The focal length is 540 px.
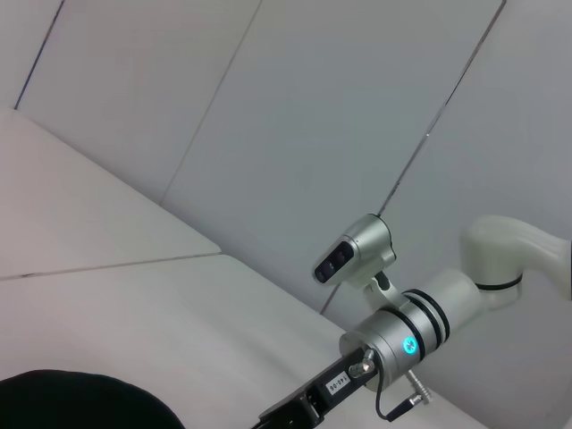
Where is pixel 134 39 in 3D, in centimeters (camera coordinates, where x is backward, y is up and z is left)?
(-106.4, 34.5, 28.2)

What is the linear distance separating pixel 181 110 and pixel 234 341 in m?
0.539

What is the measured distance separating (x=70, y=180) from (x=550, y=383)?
825 millimetres

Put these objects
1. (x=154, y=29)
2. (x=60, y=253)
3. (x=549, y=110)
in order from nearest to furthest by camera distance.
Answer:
1. (x=60, y=253)
2. (x=549, y=110)
3. (x=154, y=29)

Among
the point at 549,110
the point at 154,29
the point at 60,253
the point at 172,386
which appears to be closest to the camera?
the point at 172,386

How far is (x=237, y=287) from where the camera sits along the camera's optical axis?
0.847 meters

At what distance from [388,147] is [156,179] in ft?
1.476

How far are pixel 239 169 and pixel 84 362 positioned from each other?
0.584 meters

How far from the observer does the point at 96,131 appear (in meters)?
1.096

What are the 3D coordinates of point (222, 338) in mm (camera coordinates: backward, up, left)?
(-651, -144, 68)

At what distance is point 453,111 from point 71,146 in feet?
2.425

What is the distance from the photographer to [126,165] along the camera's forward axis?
1.082 meters

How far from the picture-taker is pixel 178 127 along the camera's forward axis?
1.046m

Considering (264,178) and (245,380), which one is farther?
(264,178)

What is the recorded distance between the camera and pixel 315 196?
958 mm

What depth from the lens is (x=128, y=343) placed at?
0.536 metres

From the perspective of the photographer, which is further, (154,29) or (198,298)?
(154,29)

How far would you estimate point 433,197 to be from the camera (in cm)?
88.9

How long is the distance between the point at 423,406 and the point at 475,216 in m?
0.302

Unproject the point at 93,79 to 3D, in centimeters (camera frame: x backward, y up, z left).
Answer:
(-109.2, 27.6, 37.1)

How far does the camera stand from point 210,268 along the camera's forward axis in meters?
0.864

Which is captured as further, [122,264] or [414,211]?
[414,211]

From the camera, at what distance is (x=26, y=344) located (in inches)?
17.90
